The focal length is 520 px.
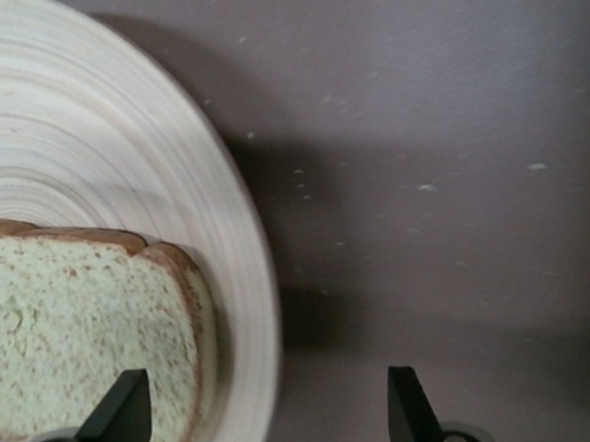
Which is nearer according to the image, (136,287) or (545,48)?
(545,48)

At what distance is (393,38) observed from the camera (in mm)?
225

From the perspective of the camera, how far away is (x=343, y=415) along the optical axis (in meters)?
0.264

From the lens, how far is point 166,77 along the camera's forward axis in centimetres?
20.9

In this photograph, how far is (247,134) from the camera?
24.9 centimetres

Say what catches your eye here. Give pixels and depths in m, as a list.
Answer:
- plate (73,114): 0.240 m

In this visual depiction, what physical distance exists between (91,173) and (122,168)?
2.0cm

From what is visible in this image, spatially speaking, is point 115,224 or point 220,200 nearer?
point 220,200

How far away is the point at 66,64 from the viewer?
0.745 ft

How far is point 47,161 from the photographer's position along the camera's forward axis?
0.258 meters

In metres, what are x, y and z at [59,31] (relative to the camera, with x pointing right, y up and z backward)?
(-0.101, 0.081, -0.218)

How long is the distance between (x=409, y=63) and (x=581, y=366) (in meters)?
0.156

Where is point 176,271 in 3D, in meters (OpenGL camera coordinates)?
(-0.052, -0.022, -0.232)

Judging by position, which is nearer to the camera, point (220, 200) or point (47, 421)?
point (220, 200)

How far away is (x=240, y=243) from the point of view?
218 mm

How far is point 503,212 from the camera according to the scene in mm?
228

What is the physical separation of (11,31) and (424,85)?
18.5 cm

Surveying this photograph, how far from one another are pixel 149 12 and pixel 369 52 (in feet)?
0.360
